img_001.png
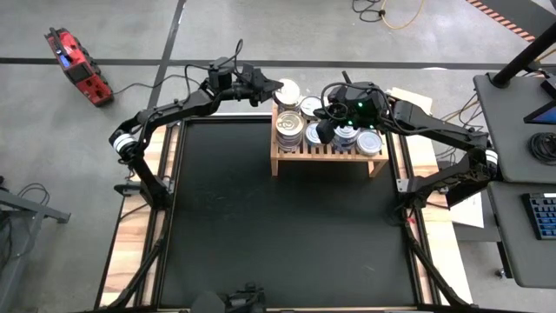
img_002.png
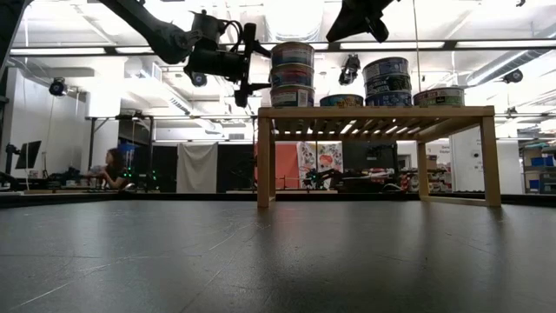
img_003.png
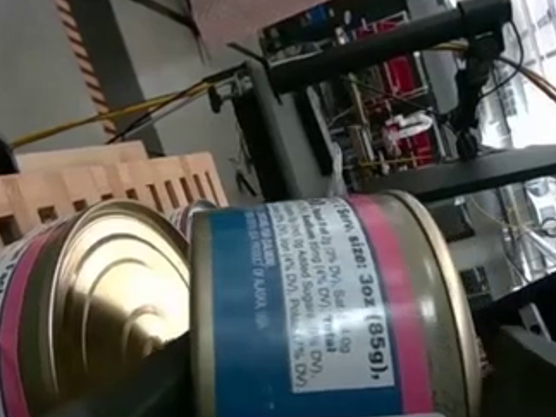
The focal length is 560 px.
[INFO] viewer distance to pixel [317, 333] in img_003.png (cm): 8.3
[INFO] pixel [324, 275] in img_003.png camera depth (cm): 9.0
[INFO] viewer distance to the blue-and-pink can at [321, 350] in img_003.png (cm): 8.2
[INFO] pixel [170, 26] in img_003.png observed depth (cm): 349.5
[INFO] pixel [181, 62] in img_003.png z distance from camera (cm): 346.3
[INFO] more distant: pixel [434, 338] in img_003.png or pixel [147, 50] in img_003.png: pixel [147, 50] in img_003.png
